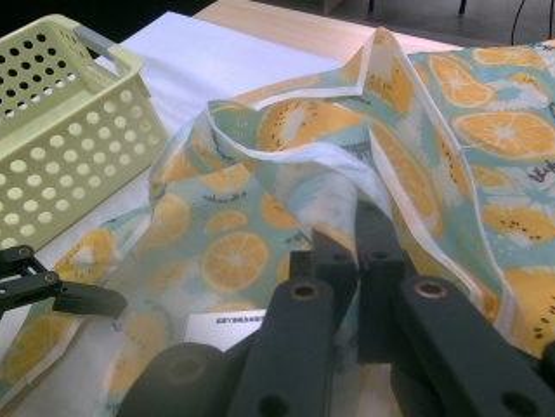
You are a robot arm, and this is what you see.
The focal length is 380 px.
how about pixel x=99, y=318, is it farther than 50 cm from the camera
no

